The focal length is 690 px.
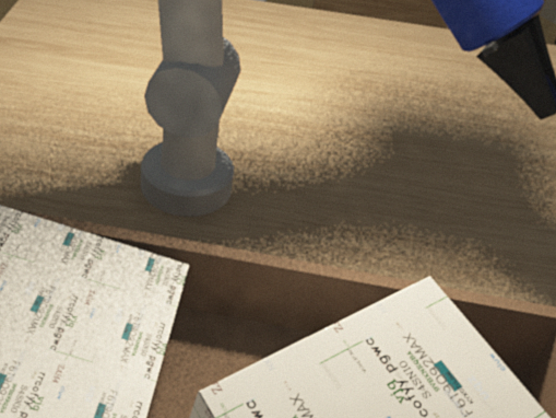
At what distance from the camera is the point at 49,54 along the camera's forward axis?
91.0 cm

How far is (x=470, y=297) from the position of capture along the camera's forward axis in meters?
0.58

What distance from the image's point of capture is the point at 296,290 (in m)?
0.59

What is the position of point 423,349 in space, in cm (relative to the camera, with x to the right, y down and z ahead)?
(9.0, 8.7, 44.2)

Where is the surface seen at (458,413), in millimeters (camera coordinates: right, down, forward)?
(105, 119, 419)

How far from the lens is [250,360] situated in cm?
58.8

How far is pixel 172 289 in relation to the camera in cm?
53.1

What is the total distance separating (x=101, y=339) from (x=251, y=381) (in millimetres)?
135

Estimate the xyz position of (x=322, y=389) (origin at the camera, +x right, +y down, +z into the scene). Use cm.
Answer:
(2.6, 10.4, 40.8)

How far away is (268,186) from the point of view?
2.518ft

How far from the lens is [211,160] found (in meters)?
0.70

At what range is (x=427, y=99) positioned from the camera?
3.144ft

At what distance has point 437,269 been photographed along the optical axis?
27.87 inches
